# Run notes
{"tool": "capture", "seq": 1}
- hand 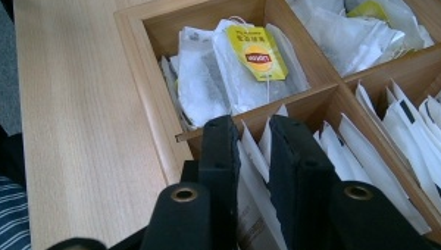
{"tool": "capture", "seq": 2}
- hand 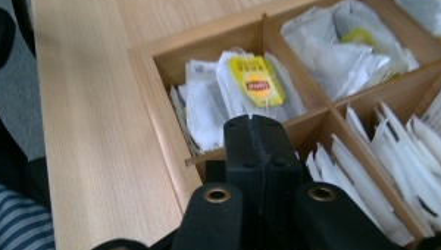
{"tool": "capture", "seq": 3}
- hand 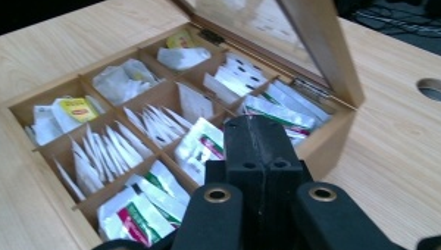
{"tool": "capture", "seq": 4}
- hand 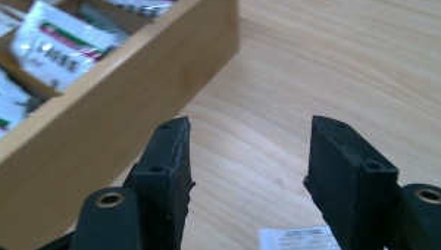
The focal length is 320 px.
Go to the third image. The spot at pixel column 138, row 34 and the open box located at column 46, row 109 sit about 26.1 centimetres from each other.
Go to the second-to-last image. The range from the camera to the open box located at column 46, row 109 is 29.4 centimetres.
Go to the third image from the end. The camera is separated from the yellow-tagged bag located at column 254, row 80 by 17.4 centimetres.
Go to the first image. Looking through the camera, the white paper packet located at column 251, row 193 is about 9.9 centimetres away.
